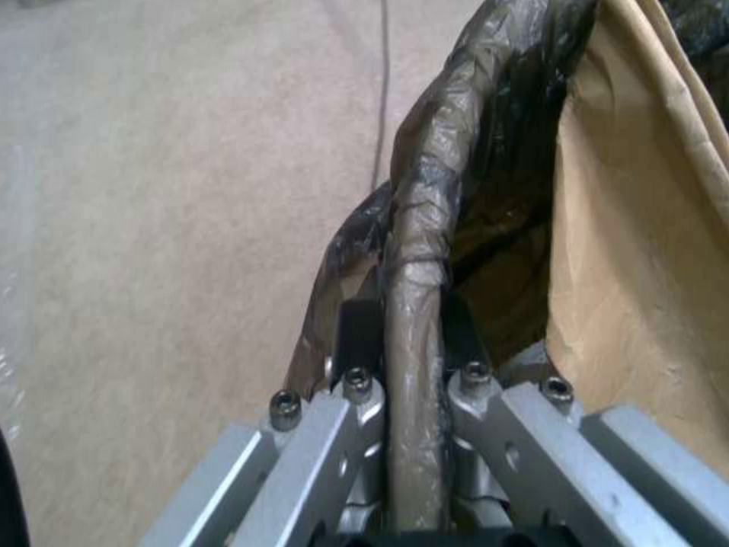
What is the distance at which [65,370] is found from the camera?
1.774ft

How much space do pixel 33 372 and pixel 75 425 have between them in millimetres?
104

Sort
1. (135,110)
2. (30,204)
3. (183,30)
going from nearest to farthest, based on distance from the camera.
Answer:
(30,204), (135,110), (183,30)

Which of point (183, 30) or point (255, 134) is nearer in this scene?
point (255, 134)

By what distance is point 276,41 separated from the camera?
0.911 meters

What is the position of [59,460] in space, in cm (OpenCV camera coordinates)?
(-40.5, 18.6, 48.8)

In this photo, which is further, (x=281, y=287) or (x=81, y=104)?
(x=81, y=104)

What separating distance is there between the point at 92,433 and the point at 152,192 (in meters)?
0.339

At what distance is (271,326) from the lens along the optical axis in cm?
57.5

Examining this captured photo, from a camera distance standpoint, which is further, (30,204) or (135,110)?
(135,110)

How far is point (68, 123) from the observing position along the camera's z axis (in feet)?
2.572

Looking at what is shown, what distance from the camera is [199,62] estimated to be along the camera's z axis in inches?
34.51

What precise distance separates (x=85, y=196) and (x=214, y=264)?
0.296 m

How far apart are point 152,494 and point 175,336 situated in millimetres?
171

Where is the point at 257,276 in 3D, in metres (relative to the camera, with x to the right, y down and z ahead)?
(-0.175, 0.004, 0.614)

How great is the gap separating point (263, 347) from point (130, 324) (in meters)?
0.215

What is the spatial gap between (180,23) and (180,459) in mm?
840

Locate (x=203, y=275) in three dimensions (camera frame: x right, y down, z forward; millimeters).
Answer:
(-267, 3, 615)

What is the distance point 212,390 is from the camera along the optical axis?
532mm

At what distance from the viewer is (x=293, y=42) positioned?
912 millimetres

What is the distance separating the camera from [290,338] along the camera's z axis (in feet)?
1.855

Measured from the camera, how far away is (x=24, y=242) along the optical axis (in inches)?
25.42

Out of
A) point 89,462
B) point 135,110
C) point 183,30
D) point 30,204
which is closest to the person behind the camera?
point 89,462
